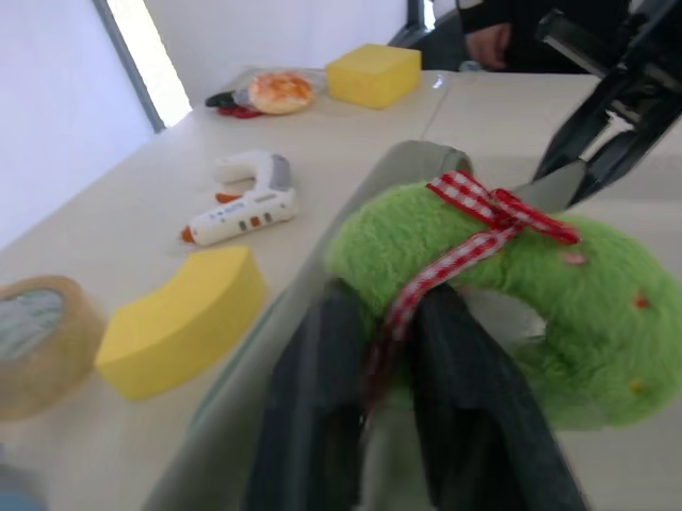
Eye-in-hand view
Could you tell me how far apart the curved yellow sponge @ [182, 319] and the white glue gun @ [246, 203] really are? 15.1 cm
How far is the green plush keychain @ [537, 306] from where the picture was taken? 8.4 cm
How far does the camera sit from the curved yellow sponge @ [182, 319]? 28.4 cm
